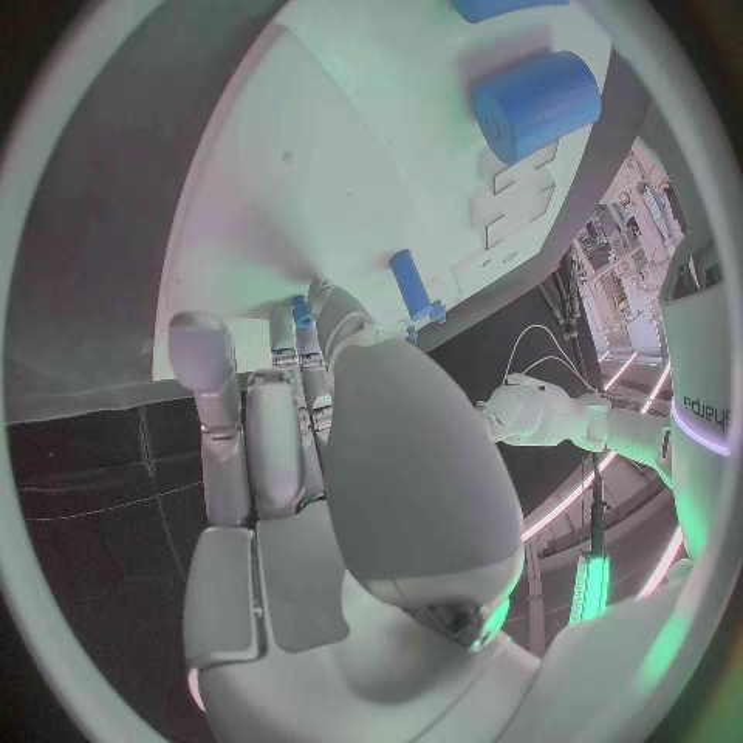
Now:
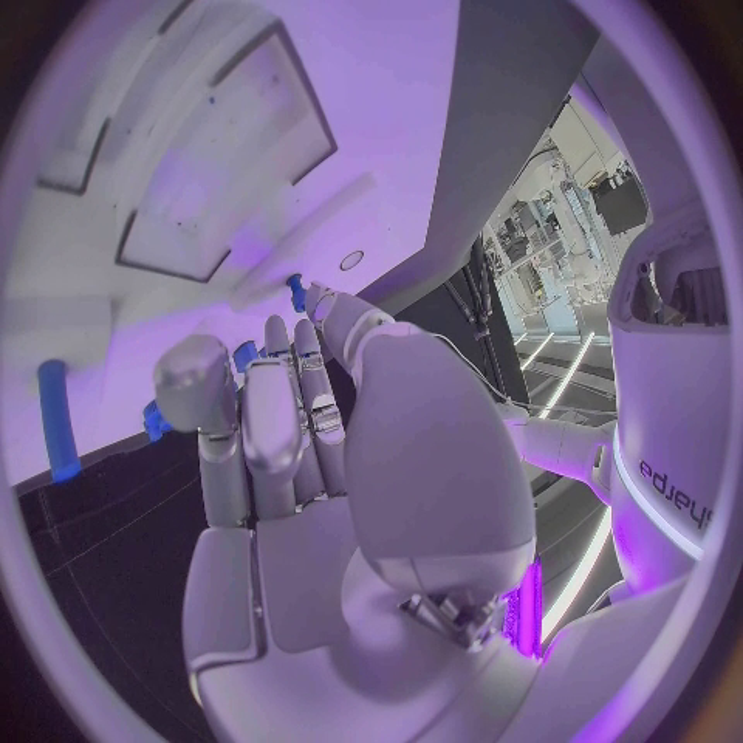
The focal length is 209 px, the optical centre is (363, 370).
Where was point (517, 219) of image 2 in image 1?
[598, 223]
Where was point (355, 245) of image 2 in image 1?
[513, 247]
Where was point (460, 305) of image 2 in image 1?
[551, 307]
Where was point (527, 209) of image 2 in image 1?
[607, 213]
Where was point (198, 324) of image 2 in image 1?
[437, 274]
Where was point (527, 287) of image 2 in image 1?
[610, 298]
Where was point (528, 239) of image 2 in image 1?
[610, 245]
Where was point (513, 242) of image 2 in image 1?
[595, 248]
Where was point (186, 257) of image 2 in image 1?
[492, 234]
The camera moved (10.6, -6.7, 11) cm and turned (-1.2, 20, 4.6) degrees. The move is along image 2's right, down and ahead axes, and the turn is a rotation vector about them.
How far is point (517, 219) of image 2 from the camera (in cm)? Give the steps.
Match in image 1: (598, 223)
Lens distortion: too large to triangulate
Depth by eye ~ 234.0 cm
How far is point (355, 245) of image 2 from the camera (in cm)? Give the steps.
Match in image 1: (513, 247)
Lens distortion: too large to triangulate
Depth by eye ~ 15.3 cm
